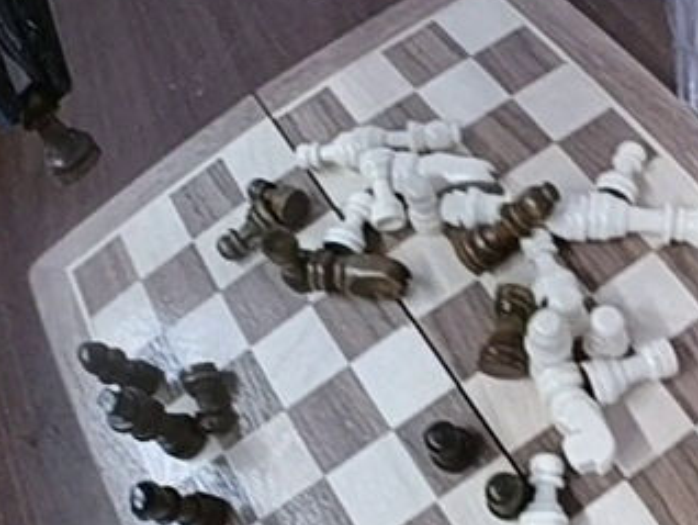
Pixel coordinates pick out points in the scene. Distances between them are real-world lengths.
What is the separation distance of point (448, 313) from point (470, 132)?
8.1 cm

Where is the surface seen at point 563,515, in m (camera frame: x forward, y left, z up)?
(0.219, -0.067, -0.079)

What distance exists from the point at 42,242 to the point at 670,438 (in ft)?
1.07

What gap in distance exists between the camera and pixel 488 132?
0.992 feet

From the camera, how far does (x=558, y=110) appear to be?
297 millimetres

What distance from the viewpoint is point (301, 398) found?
0.28m

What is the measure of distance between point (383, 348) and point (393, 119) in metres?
0.10

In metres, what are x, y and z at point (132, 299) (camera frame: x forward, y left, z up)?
(0.321, 0.096, -0.015)

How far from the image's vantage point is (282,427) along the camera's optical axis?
0.897 feet

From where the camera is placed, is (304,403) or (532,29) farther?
(532,29)

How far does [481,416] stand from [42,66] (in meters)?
0.18

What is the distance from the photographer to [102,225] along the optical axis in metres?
0.35

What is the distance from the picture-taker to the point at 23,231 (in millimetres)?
399

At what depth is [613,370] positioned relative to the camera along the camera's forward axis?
23.1 centimetres

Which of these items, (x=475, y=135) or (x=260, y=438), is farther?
(x=475, y=135)

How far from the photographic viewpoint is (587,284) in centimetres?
26.2

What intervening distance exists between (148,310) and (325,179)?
0.312 ft

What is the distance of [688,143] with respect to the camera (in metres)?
0.27

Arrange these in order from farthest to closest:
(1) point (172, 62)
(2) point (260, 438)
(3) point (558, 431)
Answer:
(1) point (172, 62)
(2) point (260, 438)
(3) point (558, 431)

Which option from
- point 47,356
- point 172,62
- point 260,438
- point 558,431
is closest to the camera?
point 558,431

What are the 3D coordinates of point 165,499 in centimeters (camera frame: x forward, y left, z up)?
(23.3, 6.2, -7.7)

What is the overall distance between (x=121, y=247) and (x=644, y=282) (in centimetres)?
22.7

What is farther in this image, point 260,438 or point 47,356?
point 47,356
